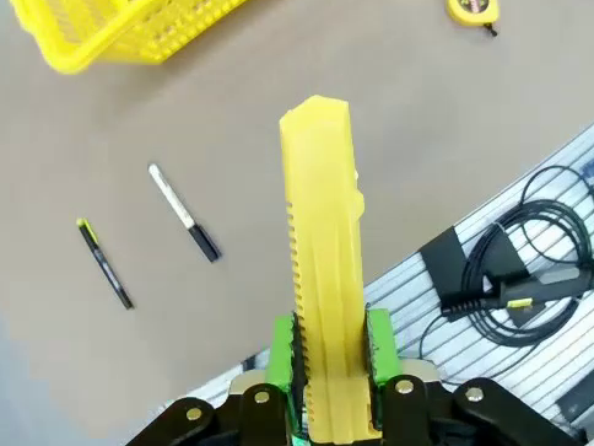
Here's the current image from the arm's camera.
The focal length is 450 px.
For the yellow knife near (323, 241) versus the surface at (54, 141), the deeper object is the surface at (54, 141).
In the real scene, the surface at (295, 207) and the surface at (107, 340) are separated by 20 inches, point to point.
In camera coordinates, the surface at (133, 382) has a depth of 22 inches.
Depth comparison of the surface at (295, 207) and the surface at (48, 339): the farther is the surface at (48, 339).
